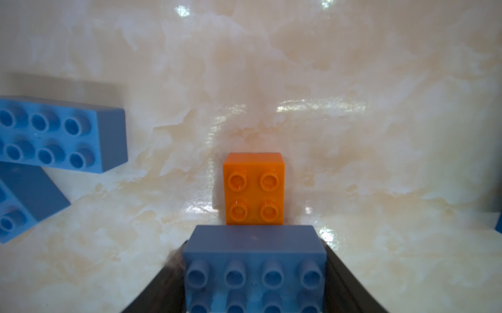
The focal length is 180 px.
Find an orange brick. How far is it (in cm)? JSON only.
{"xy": [254, 189], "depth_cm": 9.3}
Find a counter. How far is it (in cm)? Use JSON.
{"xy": [353, 135], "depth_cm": 10.4}
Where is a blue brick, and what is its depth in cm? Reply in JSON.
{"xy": [255, 260], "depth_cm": 7.6}
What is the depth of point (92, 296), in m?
0.141
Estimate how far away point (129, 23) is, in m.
0.095
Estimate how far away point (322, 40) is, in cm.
9.4
